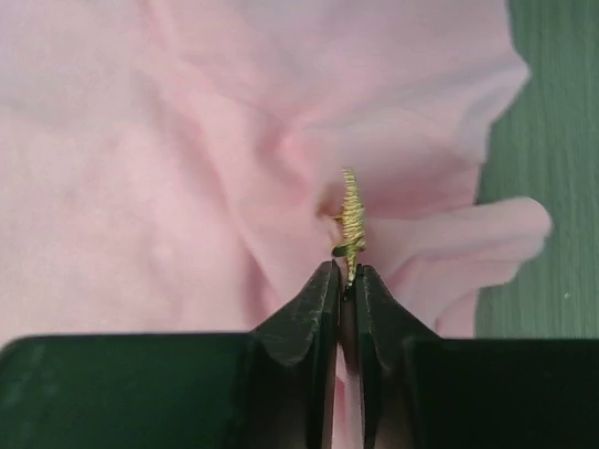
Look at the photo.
The left/right gap between the gripper fingers and the cloth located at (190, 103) measures 0.07 m left.
Counting only the direction the gripper points, the cloth is ahead of the jaw tips by 0.08 m.
